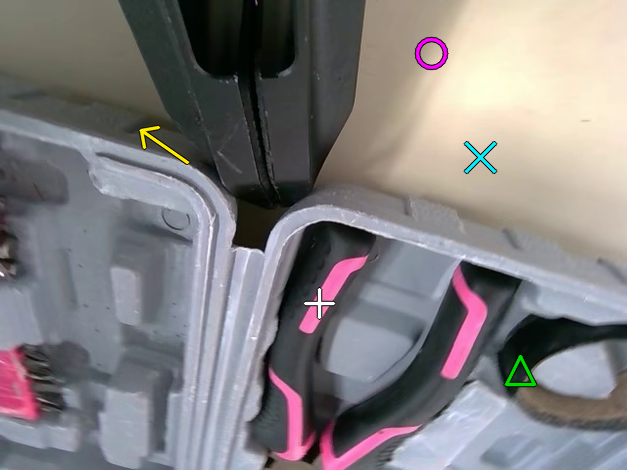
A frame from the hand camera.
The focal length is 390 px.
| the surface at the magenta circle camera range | 0.080 m |
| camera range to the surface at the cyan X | 0.091 m |
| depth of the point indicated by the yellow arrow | 0.083 m |
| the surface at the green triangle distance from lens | 0.102 m |
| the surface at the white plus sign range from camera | 0.094 m |
